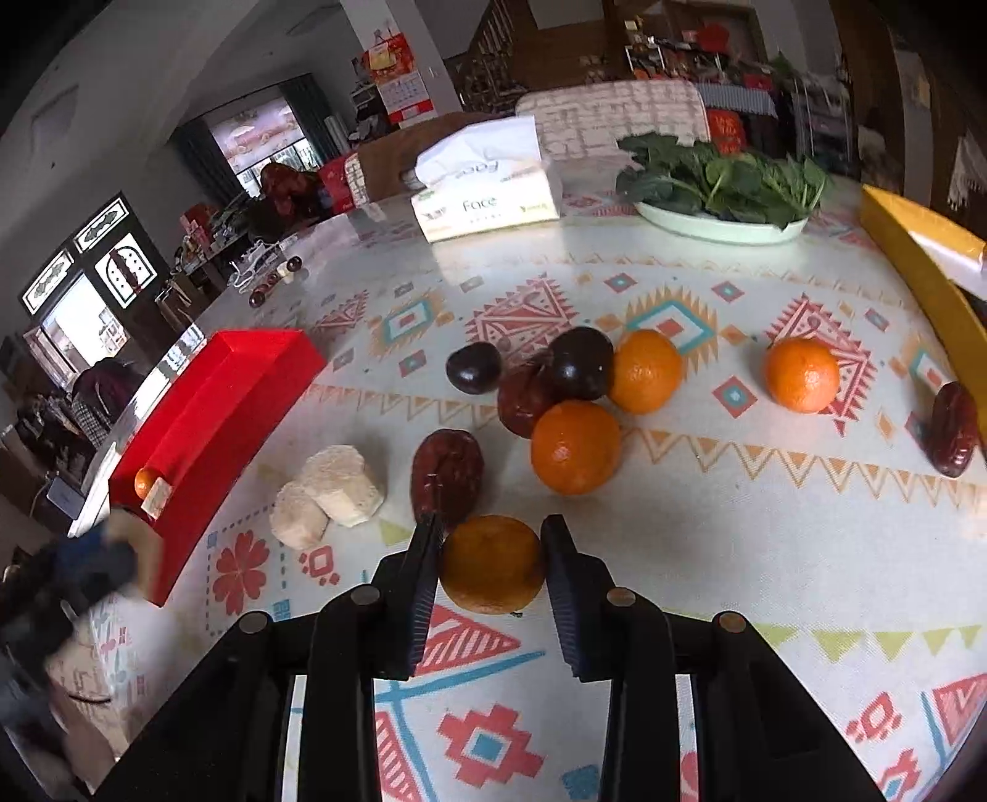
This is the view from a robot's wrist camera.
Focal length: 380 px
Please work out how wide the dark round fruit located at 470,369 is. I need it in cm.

That'd be about 2.7 centimeters.

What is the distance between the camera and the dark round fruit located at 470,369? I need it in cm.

That's 17.9 centimeters.

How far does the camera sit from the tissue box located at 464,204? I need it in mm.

The tissue box located at 464,204 sits about 313 millimeters away.

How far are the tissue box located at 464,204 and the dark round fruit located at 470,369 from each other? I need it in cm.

Straight line: 22.6 centimeters.

